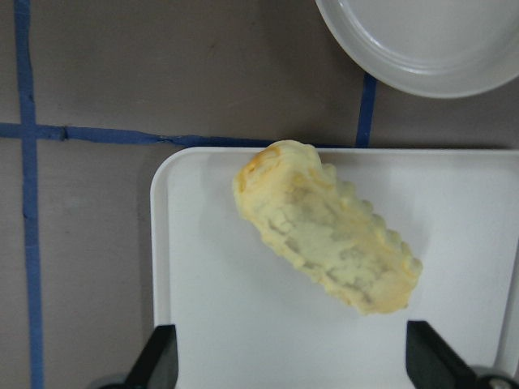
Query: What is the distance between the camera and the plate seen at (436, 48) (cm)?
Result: 26.6 centimeters or so.
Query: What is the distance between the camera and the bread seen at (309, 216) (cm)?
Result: 24.0 centimeters or so.
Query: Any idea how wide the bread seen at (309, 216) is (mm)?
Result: Looks like 66 millimeters.
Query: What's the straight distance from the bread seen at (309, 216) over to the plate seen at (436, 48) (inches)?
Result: I get 6.0 inches.
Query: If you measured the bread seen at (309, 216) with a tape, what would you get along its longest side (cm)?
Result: Estimated 15.2 centimeters.
